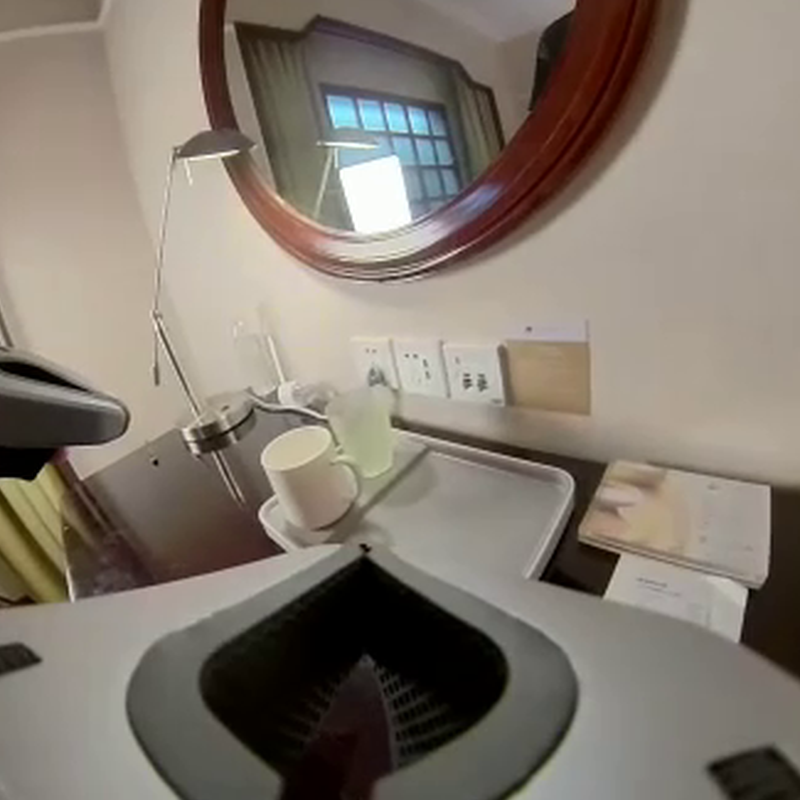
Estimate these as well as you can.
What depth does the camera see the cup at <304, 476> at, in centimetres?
37.4cm, roughly.
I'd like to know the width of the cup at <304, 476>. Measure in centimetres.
I'd estimate 8.8cm.
